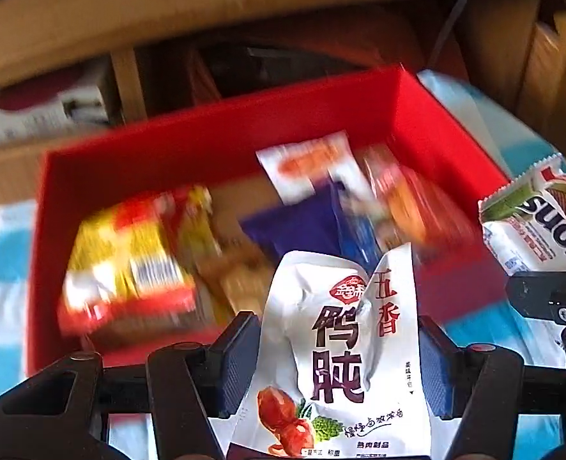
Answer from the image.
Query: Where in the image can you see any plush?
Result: I can't spot any plush.
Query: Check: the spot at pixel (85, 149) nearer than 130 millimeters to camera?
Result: No.
